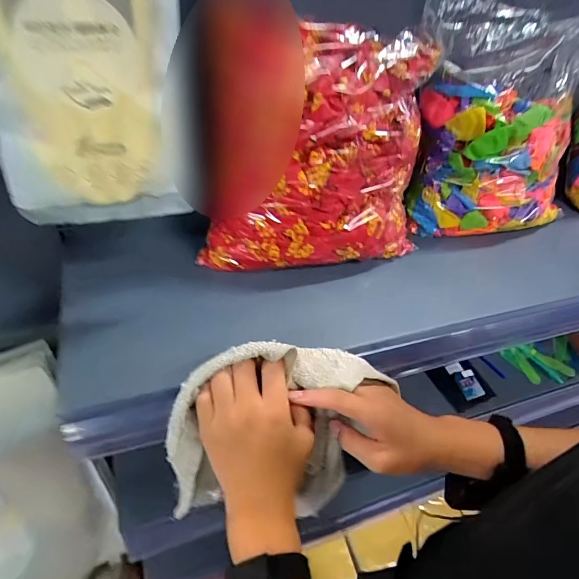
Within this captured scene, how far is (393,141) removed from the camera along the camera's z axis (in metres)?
0.49

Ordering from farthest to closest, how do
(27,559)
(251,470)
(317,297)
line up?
(27,559) → (317,297) → (251,470)

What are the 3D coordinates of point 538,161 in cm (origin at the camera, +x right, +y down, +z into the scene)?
(36.0, -18.5, 60.1)

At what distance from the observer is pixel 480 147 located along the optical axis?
57.6 centimetres

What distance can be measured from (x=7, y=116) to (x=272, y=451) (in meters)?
0.35

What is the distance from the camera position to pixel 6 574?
0.70 metres

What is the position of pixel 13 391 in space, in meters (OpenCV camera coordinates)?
(-0.398, 0.148, 0.602)

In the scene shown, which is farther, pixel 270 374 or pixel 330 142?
pixel 330 142

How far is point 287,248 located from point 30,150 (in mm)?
276

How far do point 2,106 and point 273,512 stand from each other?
38.9 centimetres

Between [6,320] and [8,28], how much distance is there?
46.0cm

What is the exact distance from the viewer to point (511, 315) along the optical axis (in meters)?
0.53

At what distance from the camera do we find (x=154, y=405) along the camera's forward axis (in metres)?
0.40

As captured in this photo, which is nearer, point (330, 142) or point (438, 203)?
point (330, 142)

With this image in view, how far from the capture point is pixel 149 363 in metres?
0.50

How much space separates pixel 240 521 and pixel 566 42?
69.6cm

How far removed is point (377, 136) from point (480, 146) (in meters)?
0.20

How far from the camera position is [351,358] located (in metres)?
0.43

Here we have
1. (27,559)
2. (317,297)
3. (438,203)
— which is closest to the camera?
(317,297)

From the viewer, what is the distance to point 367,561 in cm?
120.5

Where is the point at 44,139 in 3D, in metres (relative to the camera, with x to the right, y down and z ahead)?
(-0.197, -0.120, 0.334)

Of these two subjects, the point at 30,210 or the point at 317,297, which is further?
the point at 317,297

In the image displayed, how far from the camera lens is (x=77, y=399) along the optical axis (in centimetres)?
49.3
